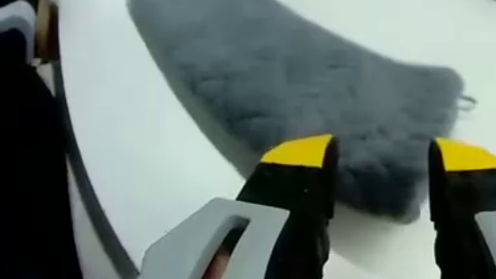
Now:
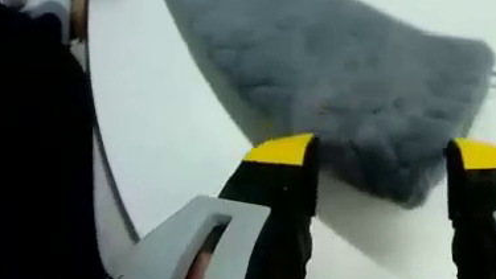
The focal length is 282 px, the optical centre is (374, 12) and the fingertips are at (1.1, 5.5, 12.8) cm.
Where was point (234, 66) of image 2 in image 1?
[219, 97]
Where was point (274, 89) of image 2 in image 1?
[265, 120]
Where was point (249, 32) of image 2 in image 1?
[227, 62]
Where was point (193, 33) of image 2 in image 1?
[170, 62]
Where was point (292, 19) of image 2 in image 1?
[269, 48]
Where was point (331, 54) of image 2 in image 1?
[311, 84]
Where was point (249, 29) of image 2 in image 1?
[227, 59]
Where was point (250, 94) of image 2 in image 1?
[240, 125]
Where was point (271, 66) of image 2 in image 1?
[257, 96]
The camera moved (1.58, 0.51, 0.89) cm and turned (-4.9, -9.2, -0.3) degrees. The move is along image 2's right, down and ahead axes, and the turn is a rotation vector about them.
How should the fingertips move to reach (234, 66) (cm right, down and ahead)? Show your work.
Match in image 1: (219, 97)
Lens distortion: too large to triangulate
Depth ≈ 16.4 cm
Right of the camera ≈ -9.0 cm
Down from the camera ≈ 3.5 cm
Offset = (right, down, depth) − fingertips = (-9.0, 3.5, 16.4) − (1.1, 5.5, 12.8) = (-10.1, -2.0, 3.6) cm
Would closing now pinch that exact spot? no
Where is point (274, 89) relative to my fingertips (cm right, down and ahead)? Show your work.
Match in image 1: (265, 120)
Lens distortion: too large to triangulate
Depth ≈ 15.2 cm
Right of the camera ≈ -5.8 cm
Down from the camera ≈ 4.5 cm
Offset = (right, down, depth) − fingertips = (-5.8, 4.5, 15.2) − (1.1, 5.5, 12.8) = (-6.9, -1.0, 2.4) cm
Would closing now pinch that exact spot? no
